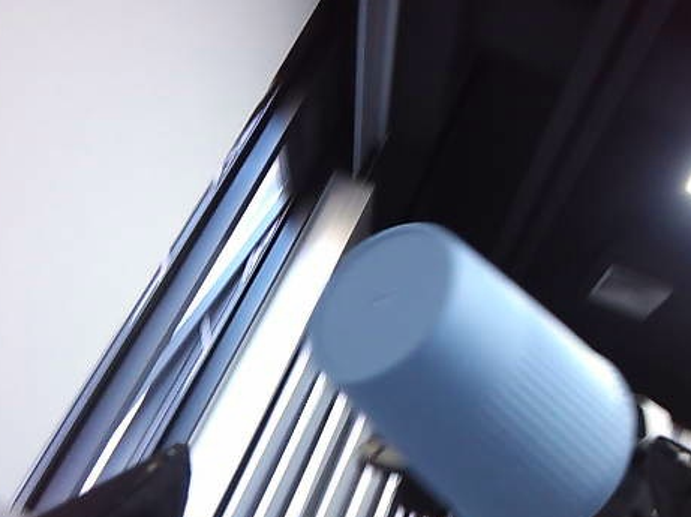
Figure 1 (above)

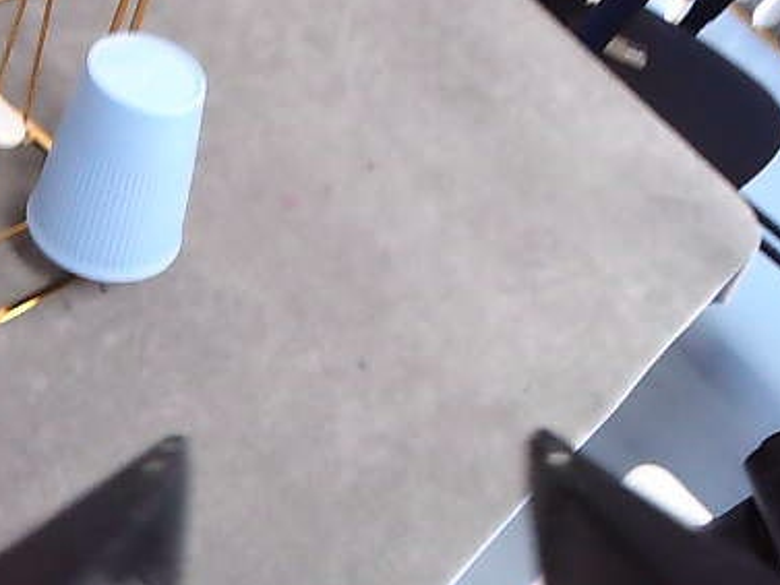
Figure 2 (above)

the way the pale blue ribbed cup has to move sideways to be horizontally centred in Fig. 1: left.
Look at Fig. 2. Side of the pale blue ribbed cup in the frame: left.
